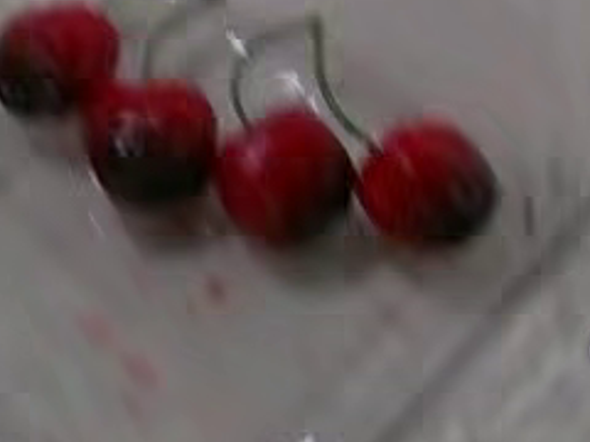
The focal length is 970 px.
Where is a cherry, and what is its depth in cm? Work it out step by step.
Position in the image: (52, 55)
Edges: (54, 3), (54, 114)
Size in the image = 114 - 3 = 111 px
Real size ≈ 2.6 cm
Distance = focal length · real size / size in the image = 970 · 2.6 / 111 = 22.7 cm
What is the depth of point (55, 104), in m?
0.225
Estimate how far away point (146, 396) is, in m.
0.209
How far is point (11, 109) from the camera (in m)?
0.227
